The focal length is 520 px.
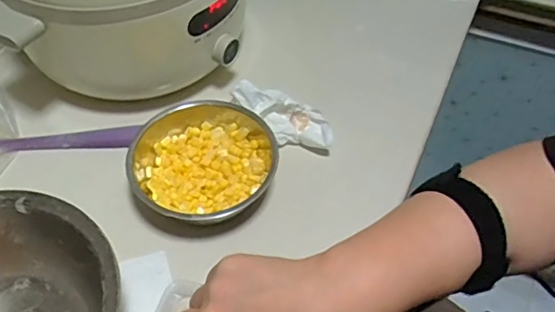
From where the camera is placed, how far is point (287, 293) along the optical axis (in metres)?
0.311

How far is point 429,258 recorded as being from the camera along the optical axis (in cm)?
31.5

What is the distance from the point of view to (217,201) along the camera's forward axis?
50.7 cm

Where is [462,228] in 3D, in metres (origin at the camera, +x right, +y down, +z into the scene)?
(0.114, 0.045, 0.325)

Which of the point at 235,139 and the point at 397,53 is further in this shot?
the point at 397,53

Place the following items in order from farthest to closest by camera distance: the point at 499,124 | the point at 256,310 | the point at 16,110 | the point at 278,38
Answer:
1. the point at 499,124
2. the point at 278,38
3. the point at 16,110
4. the point at 256,310

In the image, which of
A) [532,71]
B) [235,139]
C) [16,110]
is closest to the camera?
[235,139]

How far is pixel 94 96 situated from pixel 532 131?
70.5cm

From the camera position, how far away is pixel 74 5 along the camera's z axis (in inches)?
18.95

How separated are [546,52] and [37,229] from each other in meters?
0.715

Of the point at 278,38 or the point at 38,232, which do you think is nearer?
the point at 38,232

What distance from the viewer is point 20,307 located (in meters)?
0.456

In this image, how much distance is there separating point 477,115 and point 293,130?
1.577 feet

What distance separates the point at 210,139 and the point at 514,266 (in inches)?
12.30

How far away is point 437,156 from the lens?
970 mm

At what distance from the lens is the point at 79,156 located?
0.564 metres

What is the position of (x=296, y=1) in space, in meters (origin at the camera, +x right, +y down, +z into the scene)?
(0.028, -0.232, 0.789)

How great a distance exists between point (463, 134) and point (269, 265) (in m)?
0.704

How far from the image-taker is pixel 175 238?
0.505m

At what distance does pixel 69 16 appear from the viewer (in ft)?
1.604

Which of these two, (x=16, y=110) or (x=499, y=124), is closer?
(x=16, y=110)

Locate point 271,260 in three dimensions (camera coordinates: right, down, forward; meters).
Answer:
(-0.004, 0.068, 0.334)

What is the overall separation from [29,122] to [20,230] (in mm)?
214
